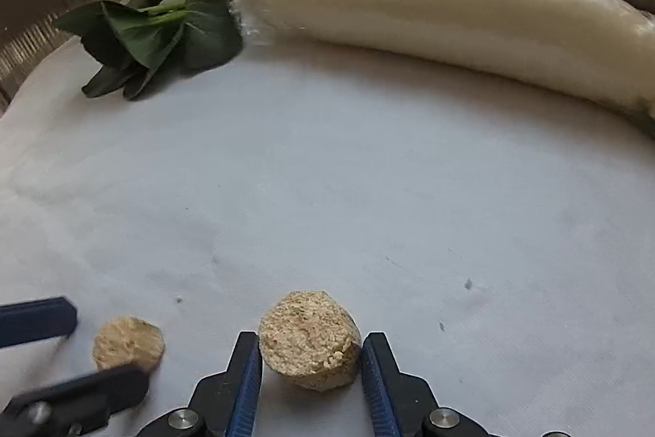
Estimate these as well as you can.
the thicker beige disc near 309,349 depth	11.3 cm.
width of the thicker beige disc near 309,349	3.2 cm.
